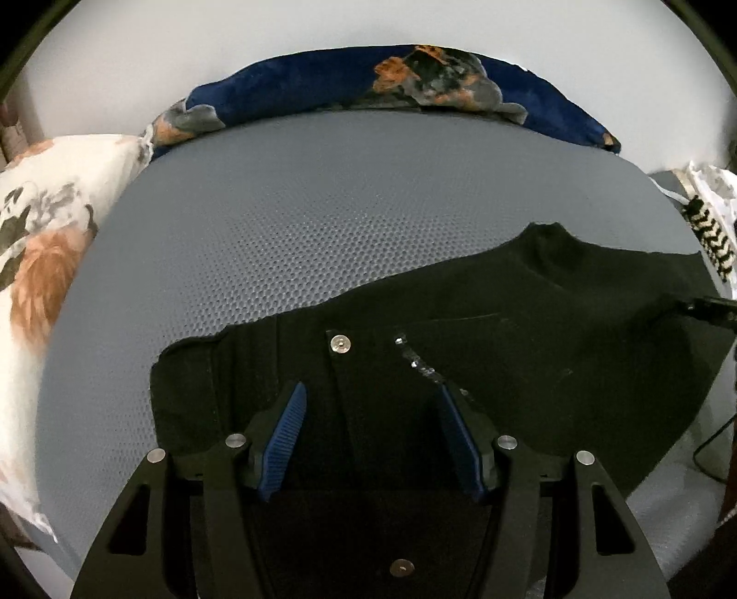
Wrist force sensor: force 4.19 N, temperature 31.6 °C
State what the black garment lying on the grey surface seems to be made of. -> It seems to be made of a woven fabric such as denim.
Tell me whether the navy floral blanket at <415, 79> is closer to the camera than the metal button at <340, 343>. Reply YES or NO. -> NO
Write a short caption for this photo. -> Gripper above a dark garment on a grey surface
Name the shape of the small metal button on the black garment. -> Round, like a disc
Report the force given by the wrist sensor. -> 4.19 N
